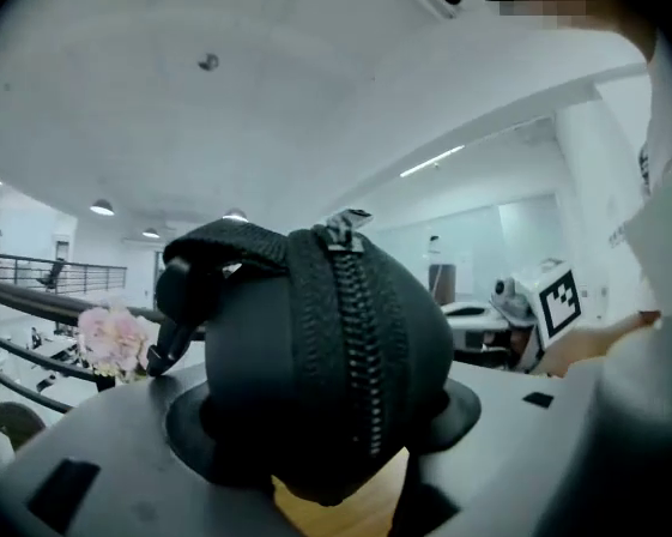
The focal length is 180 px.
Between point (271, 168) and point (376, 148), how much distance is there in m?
2.619

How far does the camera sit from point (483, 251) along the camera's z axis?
93.59 inches

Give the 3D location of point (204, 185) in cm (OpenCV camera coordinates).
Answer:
(-308.7, -196.5, 339.5)

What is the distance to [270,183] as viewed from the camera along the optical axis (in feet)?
12.433

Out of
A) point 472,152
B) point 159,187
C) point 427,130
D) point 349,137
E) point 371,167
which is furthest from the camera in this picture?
point 159,187

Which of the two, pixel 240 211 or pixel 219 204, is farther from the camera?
pixel 219 204

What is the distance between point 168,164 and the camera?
2.514m

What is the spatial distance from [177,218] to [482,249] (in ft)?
25.842

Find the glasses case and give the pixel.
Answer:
(332, 364)

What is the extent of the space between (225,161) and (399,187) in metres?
3.643

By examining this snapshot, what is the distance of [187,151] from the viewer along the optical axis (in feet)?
7.749

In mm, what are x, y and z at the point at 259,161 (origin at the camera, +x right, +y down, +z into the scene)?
(-1483, -2113, 3032)

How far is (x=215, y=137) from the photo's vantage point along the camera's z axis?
2.244 m

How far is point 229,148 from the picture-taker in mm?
2555

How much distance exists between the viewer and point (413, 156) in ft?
4.137

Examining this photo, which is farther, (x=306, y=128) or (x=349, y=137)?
(x=306, y=128)

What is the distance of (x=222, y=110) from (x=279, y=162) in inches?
57.70

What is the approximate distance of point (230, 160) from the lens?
2.853 metres
